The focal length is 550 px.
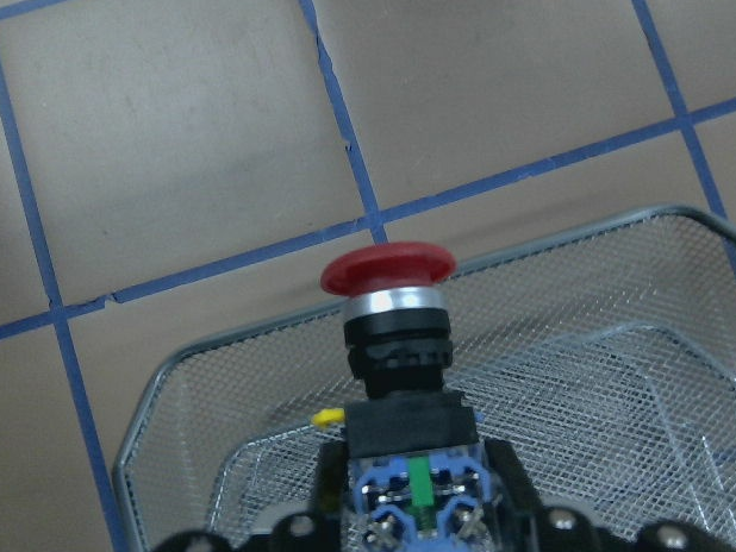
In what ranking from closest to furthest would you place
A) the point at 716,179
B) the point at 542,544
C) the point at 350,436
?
the point at 542,544
the point at 350,436
the point at 716,179

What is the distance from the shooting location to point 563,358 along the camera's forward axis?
15.00 inches

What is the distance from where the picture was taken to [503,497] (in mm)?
123

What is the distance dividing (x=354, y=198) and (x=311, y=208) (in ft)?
0.106

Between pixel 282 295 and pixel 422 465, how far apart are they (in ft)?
0.920

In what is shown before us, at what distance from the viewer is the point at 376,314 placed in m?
0.152

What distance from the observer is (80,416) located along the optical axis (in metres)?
0.396

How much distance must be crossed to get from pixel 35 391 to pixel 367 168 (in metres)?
0.288

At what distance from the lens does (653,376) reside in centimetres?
38.5

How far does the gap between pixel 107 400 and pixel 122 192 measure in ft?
0.496

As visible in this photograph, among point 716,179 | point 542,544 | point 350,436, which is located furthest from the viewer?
point 716,179

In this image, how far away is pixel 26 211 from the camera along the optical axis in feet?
1.345

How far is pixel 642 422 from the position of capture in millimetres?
373

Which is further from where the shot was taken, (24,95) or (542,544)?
(24,95)

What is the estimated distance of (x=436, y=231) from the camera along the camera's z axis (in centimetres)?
40.1

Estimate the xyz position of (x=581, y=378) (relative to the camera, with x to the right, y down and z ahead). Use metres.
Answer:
(0.145, 0.070, 0.376)

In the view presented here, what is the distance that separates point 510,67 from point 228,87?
211mm

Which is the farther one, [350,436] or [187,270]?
[187,270]

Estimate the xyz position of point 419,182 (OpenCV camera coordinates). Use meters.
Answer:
(0.038, -0.068, 0.405)

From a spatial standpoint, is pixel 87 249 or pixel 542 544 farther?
pixel 87 249

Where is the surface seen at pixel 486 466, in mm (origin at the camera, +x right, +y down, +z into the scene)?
(29, 47, 136)

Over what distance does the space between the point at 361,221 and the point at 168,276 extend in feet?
0.477

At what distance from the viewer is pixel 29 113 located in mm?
417
